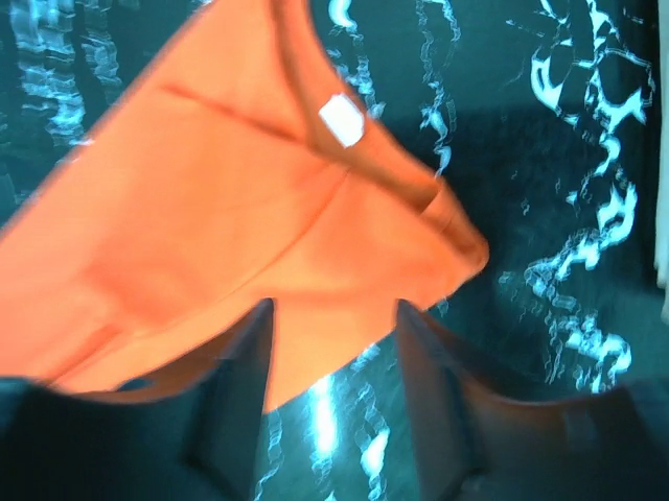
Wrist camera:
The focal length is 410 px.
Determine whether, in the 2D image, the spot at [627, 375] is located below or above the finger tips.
below
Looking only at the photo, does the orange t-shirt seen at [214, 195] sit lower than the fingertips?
no
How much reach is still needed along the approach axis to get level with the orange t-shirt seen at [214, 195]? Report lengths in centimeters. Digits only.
11.1
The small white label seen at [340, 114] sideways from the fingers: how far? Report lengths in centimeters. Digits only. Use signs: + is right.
+0.3
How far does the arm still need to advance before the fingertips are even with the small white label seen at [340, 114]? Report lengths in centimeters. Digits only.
12.7
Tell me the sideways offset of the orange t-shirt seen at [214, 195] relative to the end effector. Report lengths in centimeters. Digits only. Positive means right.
-7.5
